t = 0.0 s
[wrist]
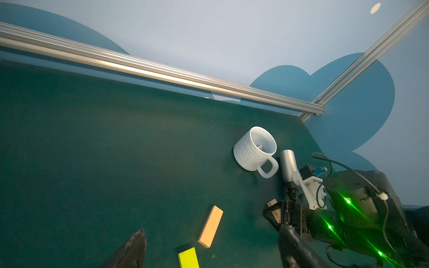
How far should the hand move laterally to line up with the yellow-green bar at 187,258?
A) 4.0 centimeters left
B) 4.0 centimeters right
A) 4.0 centimeters left
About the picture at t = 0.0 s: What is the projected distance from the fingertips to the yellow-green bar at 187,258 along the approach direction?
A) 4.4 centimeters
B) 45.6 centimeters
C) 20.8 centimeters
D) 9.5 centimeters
D) 9.5 centimeters
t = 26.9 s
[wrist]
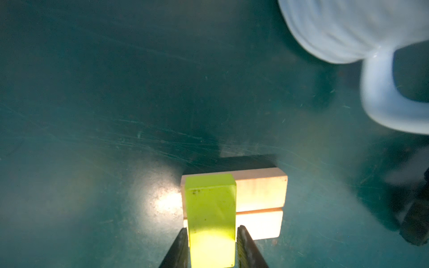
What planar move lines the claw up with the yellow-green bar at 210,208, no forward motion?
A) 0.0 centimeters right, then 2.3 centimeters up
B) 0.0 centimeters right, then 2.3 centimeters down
A) 0.0 centimeters right, then 2.3 centimeters up
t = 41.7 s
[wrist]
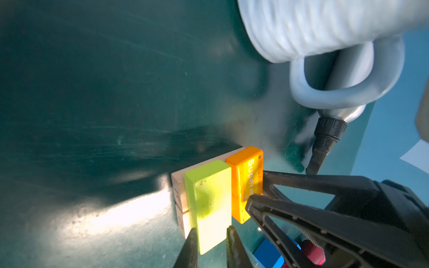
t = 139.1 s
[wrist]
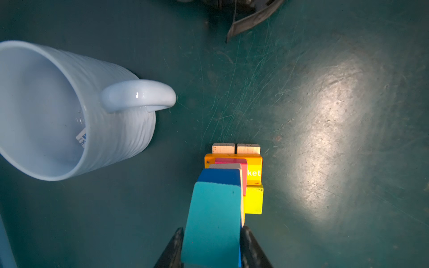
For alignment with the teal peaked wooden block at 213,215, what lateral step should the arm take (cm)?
0.2 centimeters right
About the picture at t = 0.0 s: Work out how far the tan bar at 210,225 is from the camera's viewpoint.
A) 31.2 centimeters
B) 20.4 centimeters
A) 31.2 centimeters
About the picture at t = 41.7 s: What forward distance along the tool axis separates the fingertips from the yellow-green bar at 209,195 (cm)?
1.4 centimeters
